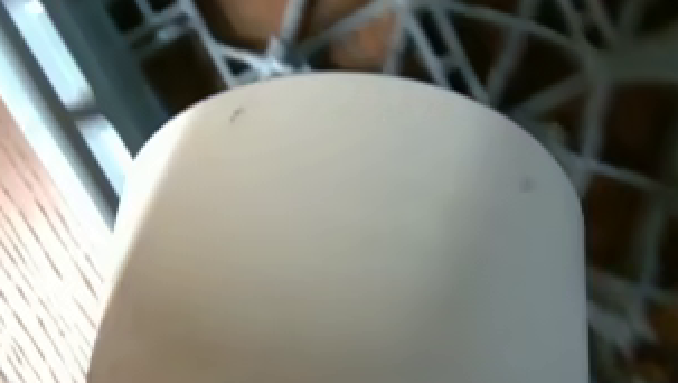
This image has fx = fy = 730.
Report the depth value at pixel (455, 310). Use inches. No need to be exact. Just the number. 3
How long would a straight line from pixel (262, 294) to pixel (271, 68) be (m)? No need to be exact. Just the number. 0.20
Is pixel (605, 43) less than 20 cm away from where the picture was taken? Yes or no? no
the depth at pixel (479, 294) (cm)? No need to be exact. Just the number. 8
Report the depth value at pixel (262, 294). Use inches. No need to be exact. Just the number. 3
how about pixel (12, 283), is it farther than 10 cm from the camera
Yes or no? yes
